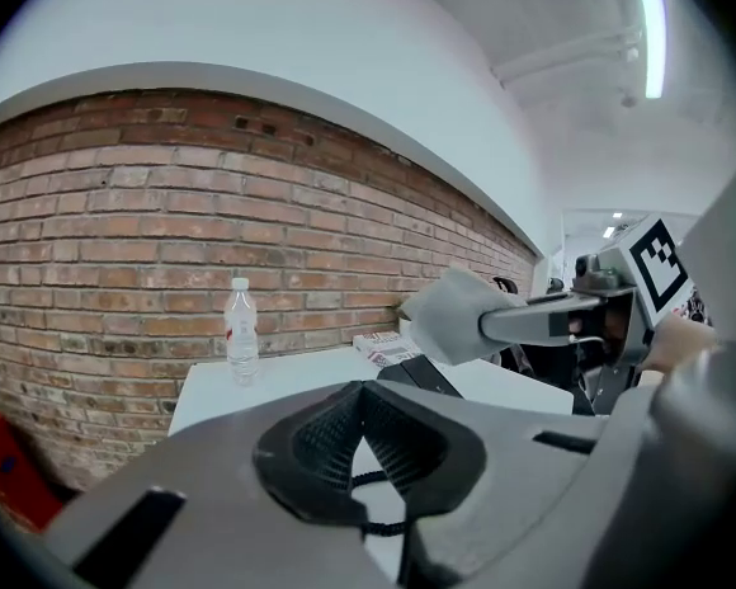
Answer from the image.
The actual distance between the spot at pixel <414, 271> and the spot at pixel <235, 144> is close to 728 millimetres.
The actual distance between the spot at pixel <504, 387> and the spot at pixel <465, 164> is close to 812 millimetres.
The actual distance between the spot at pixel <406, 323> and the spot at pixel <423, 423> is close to 616 millimetres.
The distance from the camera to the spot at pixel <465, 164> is 653 millimetres.
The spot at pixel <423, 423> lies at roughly 66 millimetres from the camera.
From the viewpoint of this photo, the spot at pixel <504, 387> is 420 millimetres away.
